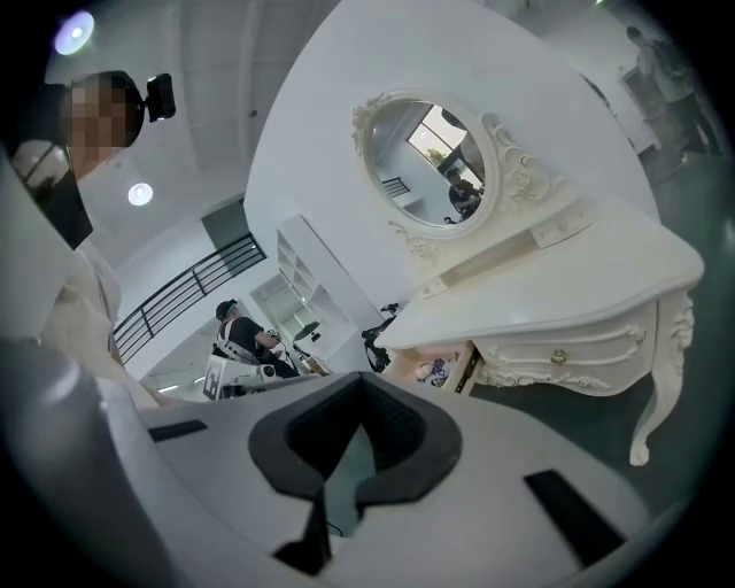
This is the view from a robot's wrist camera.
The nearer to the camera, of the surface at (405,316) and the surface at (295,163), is the surface at (405,316).
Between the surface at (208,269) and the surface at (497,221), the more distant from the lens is the surface at (208,269).
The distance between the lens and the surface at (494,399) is 36.5 cm.
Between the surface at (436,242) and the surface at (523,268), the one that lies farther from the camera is the surface at (436,242).
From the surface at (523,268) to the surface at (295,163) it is 151.5 cm.
